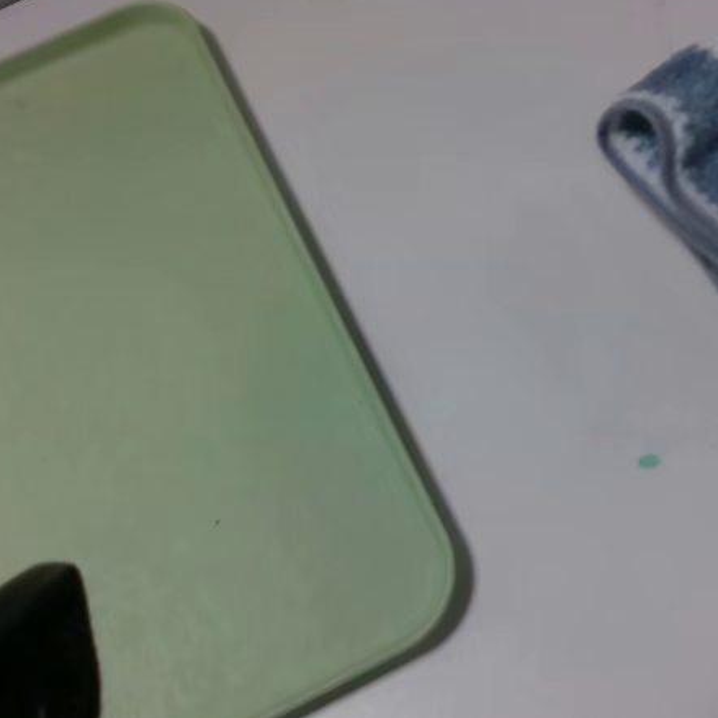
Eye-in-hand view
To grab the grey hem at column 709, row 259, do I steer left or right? Right
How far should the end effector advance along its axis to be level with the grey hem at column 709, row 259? About 311 millimeters
